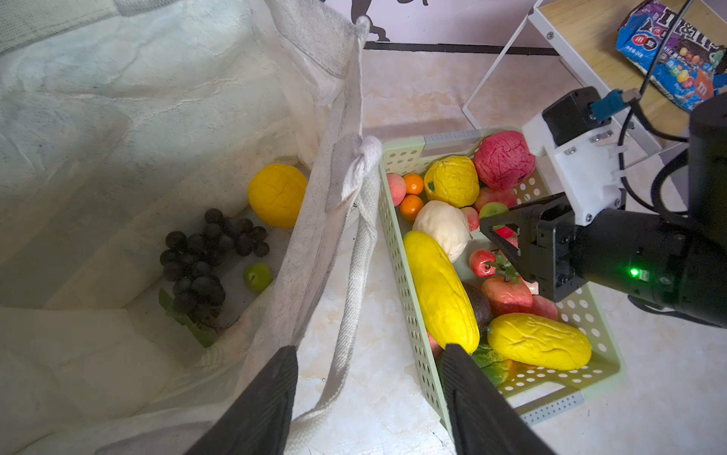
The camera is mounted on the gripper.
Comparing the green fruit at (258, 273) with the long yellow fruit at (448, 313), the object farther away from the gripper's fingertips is the green fruit.
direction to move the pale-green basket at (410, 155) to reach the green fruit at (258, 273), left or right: left
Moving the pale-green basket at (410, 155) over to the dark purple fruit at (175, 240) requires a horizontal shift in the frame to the left.
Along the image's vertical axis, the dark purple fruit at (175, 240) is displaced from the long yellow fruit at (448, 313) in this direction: up.
